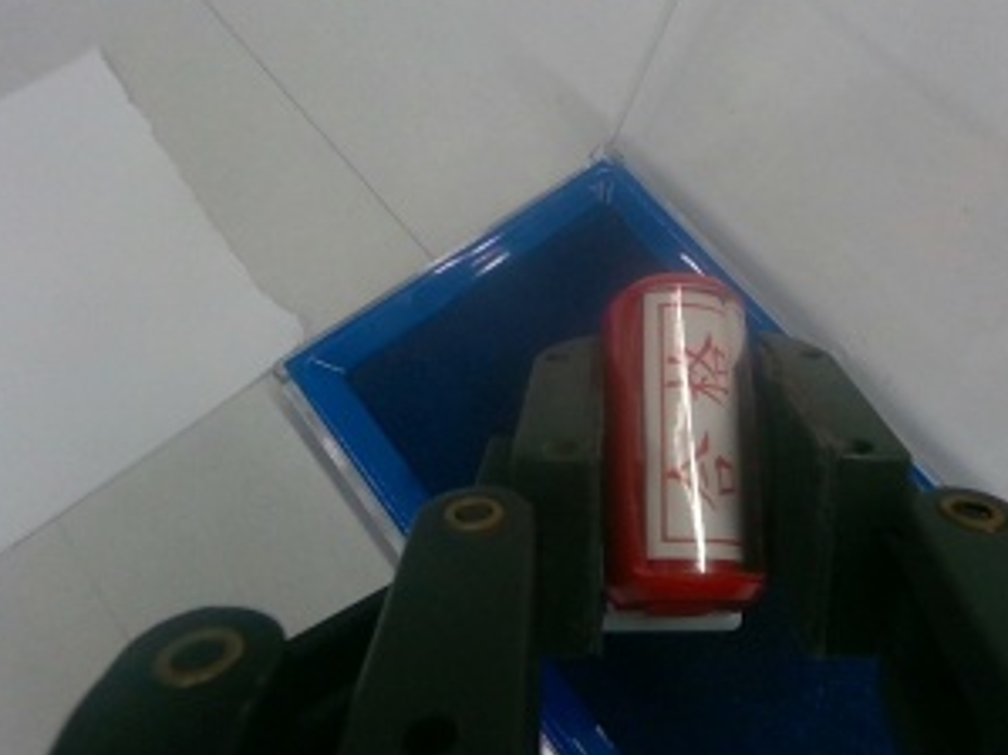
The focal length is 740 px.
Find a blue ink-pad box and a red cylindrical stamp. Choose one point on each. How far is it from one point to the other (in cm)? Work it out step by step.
Blue ink-pad box: at (406, 382), depth: about 14.2 cm
Red cylindrical stamp: at (675, 325), depth: about 9.4 cm
Offset in the image plane: about 4.9 cm
Depth offset = 14.2 - 9.4 = 4.8 cm
Distance = sqrt(offset in the image plane^2 + depth offset^2) = sqrt(4.9^2 + 4.8^2) = 6.9 cm
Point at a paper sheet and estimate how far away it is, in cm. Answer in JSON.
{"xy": [89, 321], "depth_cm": 16.0}
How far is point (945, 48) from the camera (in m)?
0.207
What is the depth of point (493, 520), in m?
0.069
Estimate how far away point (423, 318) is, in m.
0.147
